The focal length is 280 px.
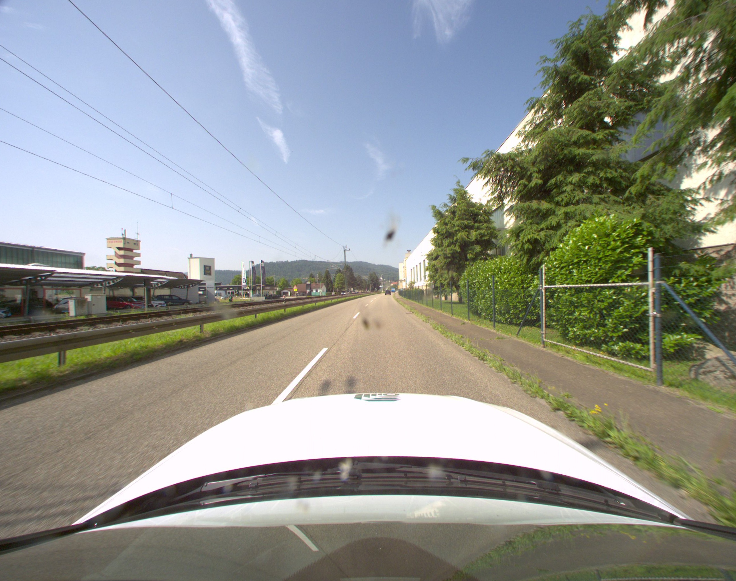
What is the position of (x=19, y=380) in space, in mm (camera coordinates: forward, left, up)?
(4197, 5387, -1384)

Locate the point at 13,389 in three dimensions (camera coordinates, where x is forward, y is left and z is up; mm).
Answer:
(4003, 5227, -1453)

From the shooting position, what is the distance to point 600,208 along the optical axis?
6.91 metres

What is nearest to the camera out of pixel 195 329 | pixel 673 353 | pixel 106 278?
pixel 673 353

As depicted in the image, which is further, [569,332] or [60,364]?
[569,332]

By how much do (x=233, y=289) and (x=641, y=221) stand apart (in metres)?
82.7

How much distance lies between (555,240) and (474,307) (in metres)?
6.10

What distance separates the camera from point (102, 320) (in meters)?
12.3

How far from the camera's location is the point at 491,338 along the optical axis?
7888 millimetres

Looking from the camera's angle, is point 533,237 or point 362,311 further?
point 362,311

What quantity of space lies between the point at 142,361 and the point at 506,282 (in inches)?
416

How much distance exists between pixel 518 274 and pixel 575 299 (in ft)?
11.6

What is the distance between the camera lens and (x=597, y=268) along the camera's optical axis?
5.68 meters

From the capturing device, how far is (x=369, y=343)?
802cm

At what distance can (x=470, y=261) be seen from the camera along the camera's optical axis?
17871 millimetres

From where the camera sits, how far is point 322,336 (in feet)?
30.7

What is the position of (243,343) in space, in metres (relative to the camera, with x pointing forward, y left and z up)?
(8.02, 3.78, -1.58)

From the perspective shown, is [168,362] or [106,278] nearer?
[168,362]

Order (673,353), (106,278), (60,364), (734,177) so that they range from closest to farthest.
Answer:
(734,177), (60,364), (673,353), (106,278)

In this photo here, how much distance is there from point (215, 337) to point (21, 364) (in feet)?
12.9

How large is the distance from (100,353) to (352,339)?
5.99m

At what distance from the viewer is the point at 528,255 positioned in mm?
7558

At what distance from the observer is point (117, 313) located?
1521cm
